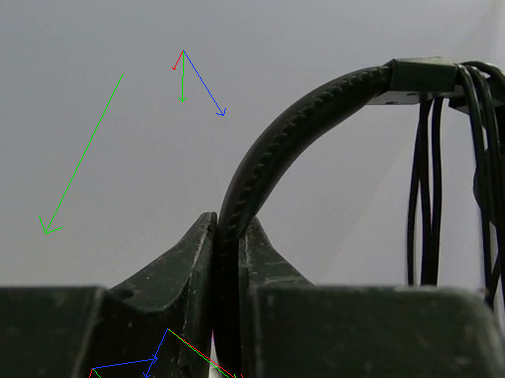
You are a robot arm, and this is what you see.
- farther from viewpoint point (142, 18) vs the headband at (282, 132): point (142, 18)
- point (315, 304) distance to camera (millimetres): 34
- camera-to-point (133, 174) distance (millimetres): 543
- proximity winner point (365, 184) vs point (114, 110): point (114, 110)
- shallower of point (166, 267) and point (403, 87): point (166, 267)
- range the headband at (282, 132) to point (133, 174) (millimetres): 454
